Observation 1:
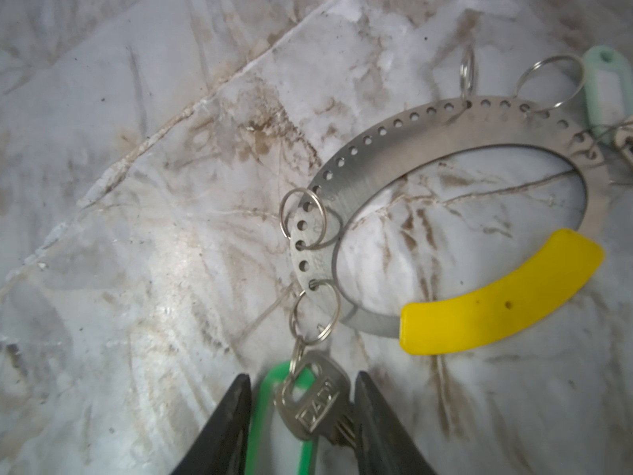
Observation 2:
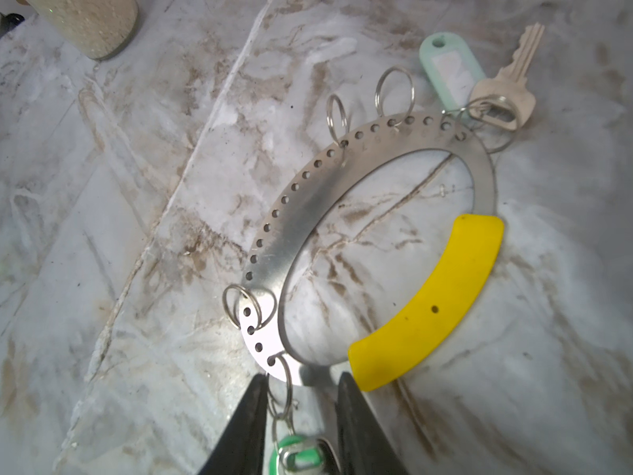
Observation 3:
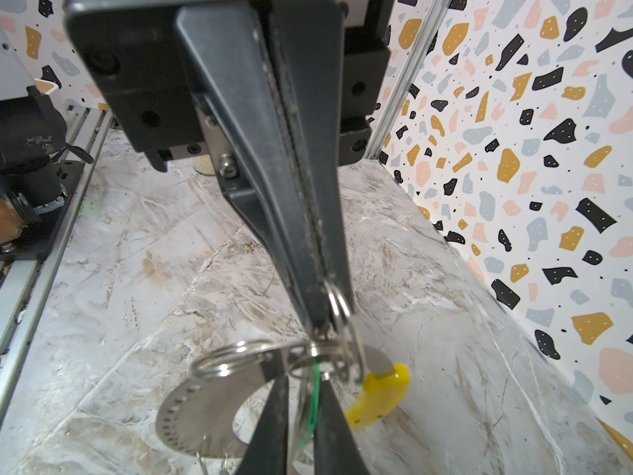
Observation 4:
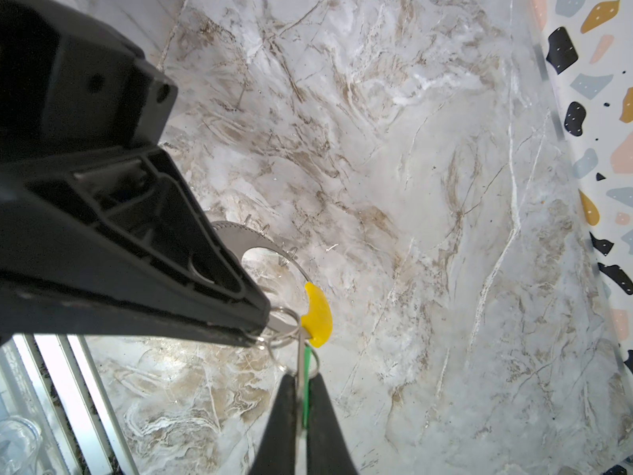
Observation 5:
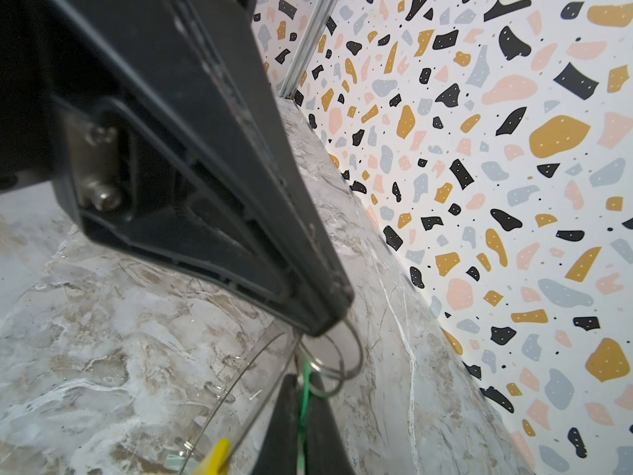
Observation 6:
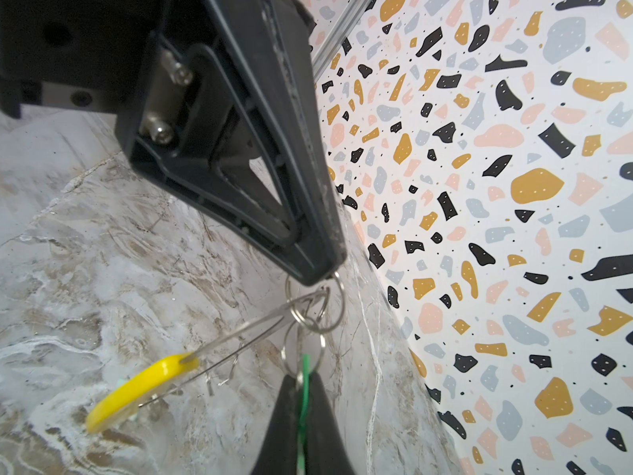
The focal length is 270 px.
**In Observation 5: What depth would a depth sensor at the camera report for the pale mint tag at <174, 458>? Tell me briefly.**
Maybe 24.3 cm.

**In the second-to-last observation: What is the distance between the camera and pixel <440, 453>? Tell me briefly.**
40.0 cm, roughly.

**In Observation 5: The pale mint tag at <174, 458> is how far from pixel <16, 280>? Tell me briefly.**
I get 22.8 cm.

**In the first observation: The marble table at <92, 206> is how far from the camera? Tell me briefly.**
Looks like 11.9 cm.

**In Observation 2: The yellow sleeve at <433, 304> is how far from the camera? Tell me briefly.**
Approximately 10.8 cm.

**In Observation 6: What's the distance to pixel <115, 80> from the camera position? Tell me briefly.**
About 7.8 cm.

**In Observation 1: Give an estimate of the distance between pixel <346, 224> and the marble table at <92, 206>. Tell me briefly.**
Approximately 11.8 cm.

